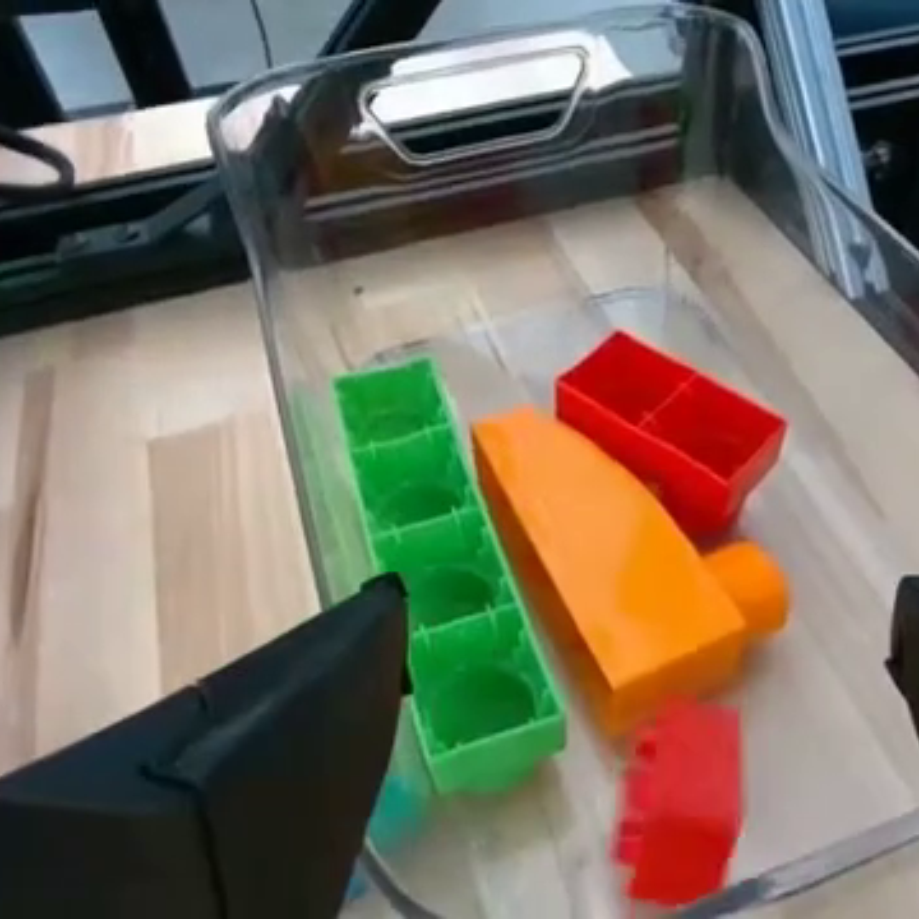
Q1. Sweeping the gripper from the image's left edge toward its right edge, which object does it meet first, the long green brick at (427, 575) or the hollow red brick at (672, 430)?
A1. the long green brick

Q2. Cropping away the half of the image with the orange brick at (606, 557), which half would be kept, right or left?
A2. left

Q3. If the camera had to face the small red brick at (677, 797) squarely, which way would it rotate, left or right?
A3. right

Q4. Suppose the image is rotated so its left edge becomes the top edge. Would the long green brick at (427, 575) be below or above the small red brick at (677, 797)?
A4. above

